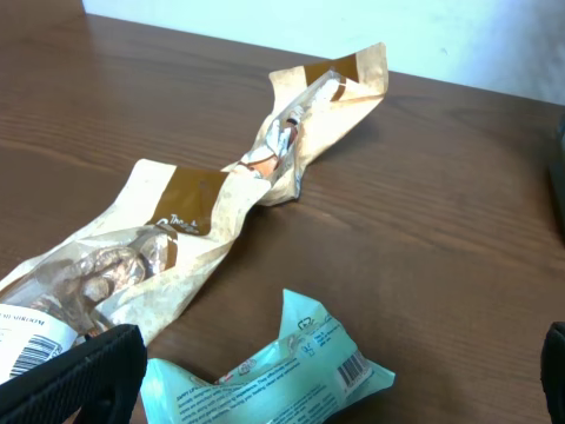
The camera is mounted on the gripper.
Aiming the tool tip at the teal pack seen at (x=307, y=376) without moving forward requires 8 mm to the left and 82 mm down.
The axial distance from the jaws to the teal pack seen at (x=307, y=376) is 62 mm.
